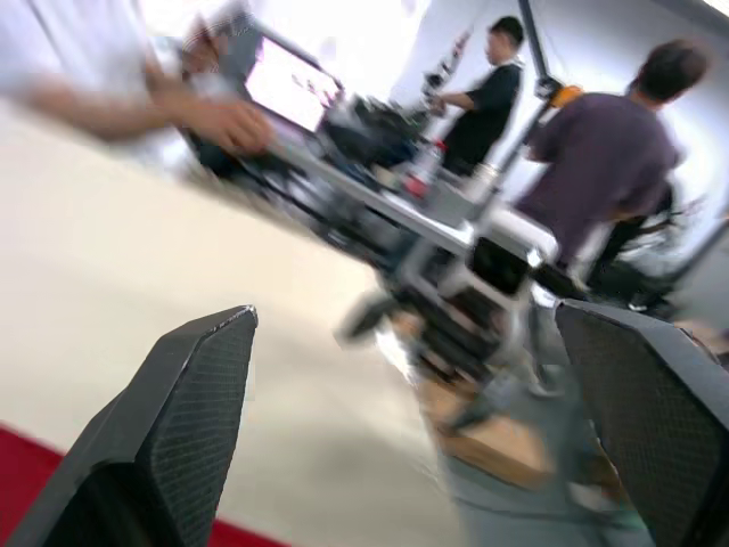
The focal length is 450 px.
Between the spot at pixel (147, 32) and the spot at pixel (465, 263), the nearer to the camera turns out to be the spot at pixel (465, 263).
Of the spot at pixel (441, 348) and the spot at pixel (158, 98), the more remote from the camera is the spot at pixel (158, 98).
In the real scene, the spot at pixel (441, 348) and the spot at pixel (465, 263) are separated by 5.7 centimeters, point to point.
The range from the camera to the spot at pixel (355, 337) is 33.7 centimeters.
Looking through the camera, the spot at pixel (379, 464) is about 33.7 centimeters away.
